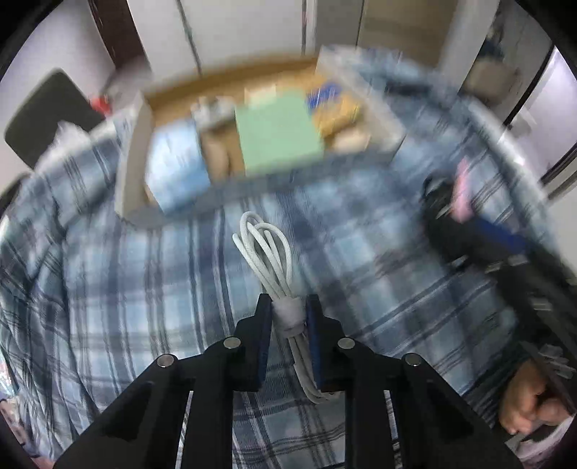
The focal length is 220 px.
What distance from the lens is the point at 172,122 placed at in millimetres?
209

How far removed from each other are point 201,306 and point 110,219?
0.141 m

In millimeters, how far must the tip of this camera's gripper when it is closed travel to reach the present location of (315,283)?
33

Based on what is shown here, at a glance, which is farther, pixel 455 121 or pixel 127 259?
pixel 455 121

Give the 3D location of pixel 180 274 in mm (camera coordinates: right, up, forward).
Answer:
(-84, -24, 158)

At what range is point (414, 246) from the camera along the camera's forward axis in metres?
0.165

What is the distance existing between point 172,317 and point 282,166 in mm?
138

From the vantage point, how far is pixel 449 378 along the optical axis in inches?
4.87

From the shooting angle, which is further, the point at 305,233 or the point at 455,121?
the point at 455,121

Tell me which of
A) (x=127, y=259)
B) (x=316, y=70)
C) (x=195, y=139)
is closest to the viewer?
(x=195, y=139)

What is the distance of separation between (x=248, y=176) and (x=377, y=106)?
0.151m

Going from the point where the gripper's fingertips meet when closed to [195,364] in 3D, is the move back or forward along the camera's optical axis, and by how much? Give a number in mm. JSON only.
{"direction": "back", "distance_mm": 66}

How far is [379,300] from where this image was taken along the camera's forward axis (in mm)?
150

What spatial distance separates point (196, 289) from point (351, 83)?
0.262 meters

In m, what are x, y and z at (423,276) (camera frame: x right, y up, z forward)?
(0.111, -0.027, 0.156)

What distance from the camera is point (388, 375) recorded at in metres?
0.059

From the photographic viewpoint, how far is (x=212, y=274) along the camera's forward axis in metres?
0.158

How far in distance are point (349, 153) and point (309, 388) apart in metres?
0.158

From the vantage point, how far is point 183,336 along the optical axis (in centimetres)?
14.2

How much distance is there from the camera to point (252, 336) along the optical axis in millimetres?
83

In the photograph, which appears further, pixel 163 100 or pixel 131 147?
pixel 163 100

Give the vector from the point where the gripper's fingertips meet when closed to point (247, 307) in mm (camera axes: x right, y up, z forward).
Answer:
(-28, -10, 19)

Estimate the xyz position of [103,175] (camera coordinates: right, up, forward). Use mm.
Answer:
(-202, 74, 171)

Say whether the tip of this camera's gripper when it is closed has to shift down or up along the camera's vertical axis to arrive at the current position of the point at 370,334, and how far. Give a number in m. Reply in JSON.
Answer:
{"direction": "down", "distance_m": 0.030}

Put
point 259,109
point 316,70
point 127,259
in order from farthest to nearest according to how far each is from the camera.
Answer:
point 316,70 > point 259,109 > point 127,259

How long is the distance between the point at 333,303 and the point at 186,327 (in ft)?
0.357

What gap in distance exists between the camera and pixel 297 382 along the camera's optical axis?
0.131m
